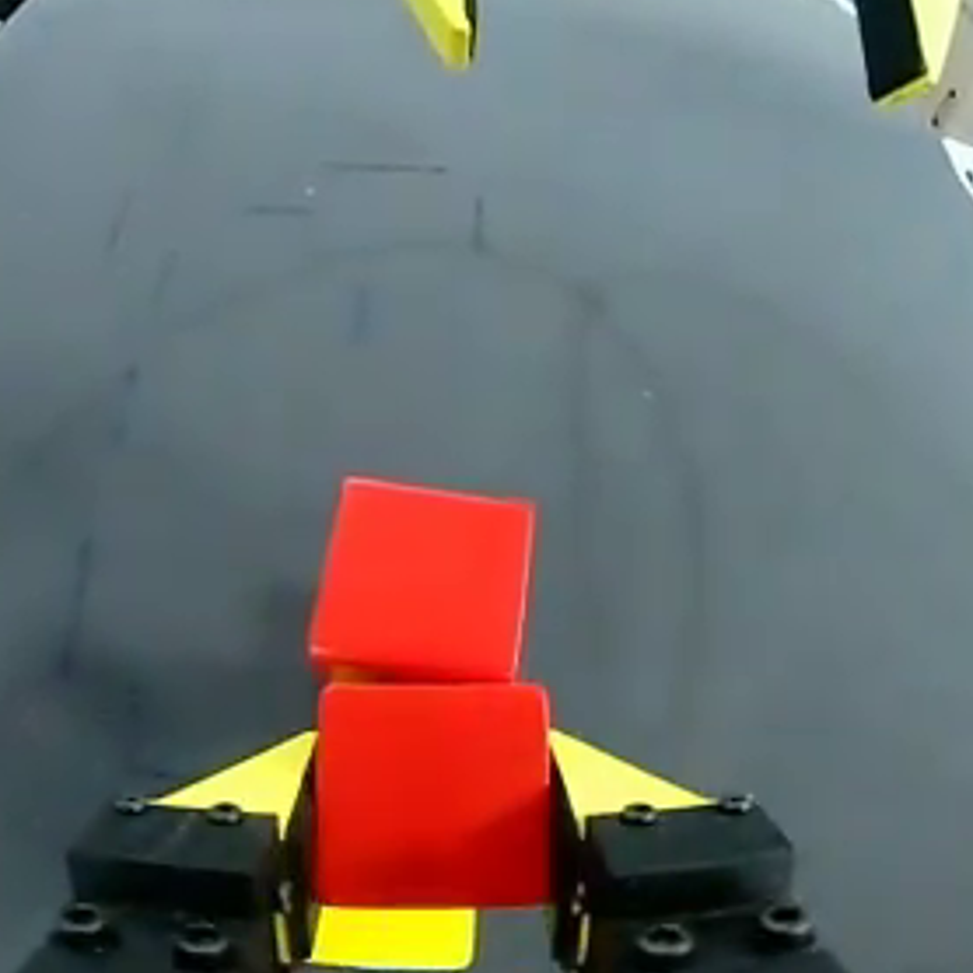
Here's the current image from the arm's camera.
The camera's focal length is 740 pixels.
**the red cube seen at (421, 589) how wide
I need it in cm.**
3 cm

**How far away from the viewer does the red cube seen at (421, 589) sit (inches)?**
4 in

